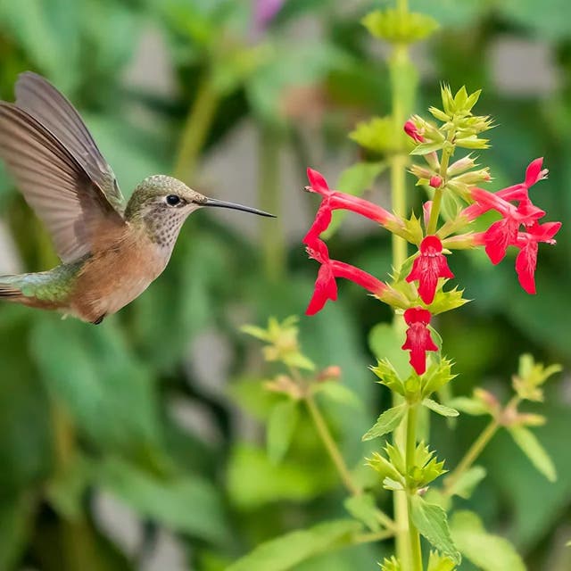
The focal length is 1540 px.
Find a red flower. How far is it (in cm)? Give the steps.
Pixel: (338, 203)
Edges: (306, 189), (396, 219)
Span in pixels = √((396 − 306)² + (219 − 189)²) = 95 px
Real span ≈ 1.9 cm
Depth = focal length × real span / span in pixels = 1540 × 1.9 / 95 = 30.8 cm
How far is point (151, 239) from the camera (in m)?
0.266
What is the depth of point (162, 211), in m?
0.267
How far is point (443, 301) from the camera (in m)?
0.298
